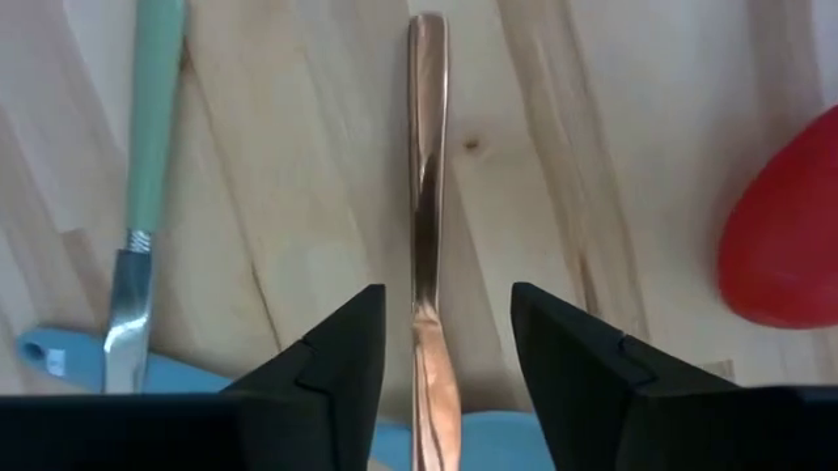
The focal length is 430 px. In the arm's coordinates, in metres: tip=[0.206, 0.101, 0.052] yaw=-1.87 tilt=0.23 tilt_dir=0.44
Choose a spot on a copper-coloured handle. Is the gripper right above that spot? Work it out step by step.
Copper-coloured handle: at (426, 196)
Where the gripper would land: (468, 251)
Error right in the picture ≈ -0.016 m
Error up in the picture ≈ 0.021 m
Picture right, in the arm's axes = (cos(yaw), sin(yaw)) = (cos(-1.87), sin(-1.87)) = (-0.295, -0.956)
Picture up, in the arm's axes = (-sin(yaw), cos(yaw)) = (0.956, -0.295)
Move = error right · picture right + error up · picture up = -0.016 · (-0.295, -0.956) + 0.021 · (0.956, -0.295) = (0.025, 0.009) m
Goal = tip + move = (0.206, 0.101) + (0.025, 0.009) = (0.231, 0.110) m
Distance to move = √(0.025² + 0.009²) = 0.027 m
Lined up (within 0.02 m)? 0.027 ≥ 0.02, so no
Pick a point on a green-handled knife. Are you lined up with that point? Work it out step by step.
Green-handled knife: at (142, 170)
Where the gripper would land: (468, 251)
Error right in the picture ≈ -0.130 m
Error up in the picture ≈ 0.031 m
Picture right, in the arm's axes = (cos(yaw), sin(yaw)) = (cos(-1.87), sin(-1.87)) = (-0.295, -0.956)
Picture up, in the arm's axes = (-sin(yaw), cos(yaw)) = (0.956, -0.295)
Move = error right · picture right + error up · picture up = -0.130 · (-0.295, -0.956) + 0.031 · (0.956, -0.295) = (0.068, 0.115) m
Goal = tip + move = (0.206, 0.101) + (0.068, 0.115) = (0.274, 0.216) m
Distance to move = √(0.068² + 0.115²) = 0.134 m
Lined up (within 0.02 m)? 0.134 ≥ 0.02, so no
